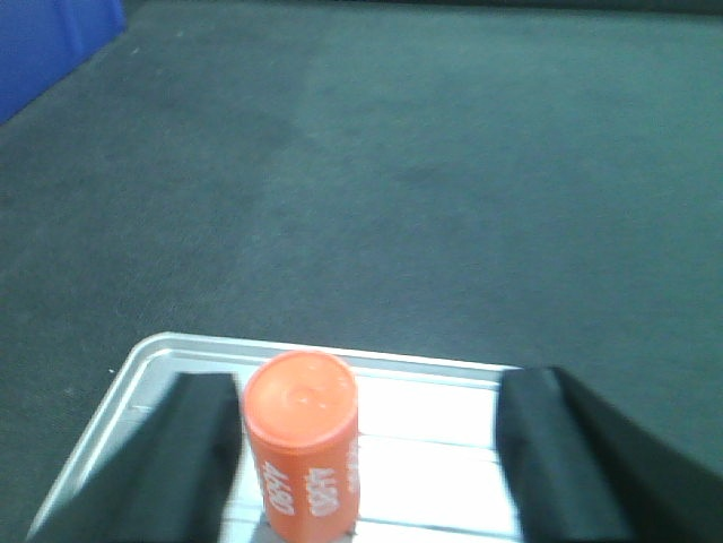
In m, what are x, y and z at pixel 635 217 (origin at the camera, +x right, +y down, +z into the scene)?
(0.210, -0.027, 0.432)

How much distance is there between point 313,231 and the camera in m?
0.42

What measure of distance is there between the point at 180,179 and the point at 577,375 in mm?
339

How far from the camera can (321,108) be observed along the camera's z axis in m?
0.57

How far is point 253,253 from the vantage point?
40.0cm

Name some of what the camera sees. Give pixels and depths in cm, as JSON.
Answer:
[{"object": "capacitor", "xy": [303, 448], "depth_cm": 19.9}, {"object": "tray", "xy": [452, 420], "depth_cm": 29.6}]

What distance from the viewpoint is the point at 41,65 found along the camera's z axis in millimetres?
587

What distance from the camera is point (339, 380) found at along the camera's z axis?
218 mm

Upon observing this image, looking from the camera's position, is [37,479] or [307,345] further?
[307,345]

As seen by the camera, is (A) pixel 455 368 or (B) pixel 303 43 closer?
(A) pixel 455 368

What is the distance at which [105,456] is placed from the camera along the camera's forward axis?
0.915ft

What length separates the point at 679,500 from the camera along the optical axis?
0.243ft

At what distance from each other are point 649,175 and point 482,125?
154 millimetres

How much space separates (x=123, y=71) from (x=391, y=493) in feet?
1.84

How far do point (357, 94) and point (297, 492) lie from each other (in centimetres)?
46.3

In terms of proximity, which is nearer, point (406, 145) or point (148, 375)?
point (148, 375)

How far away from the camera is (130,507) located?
0.08 meters

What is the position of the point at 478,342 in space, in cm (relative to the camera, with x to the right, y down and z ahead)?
(7.1, 5.4, 33.9)
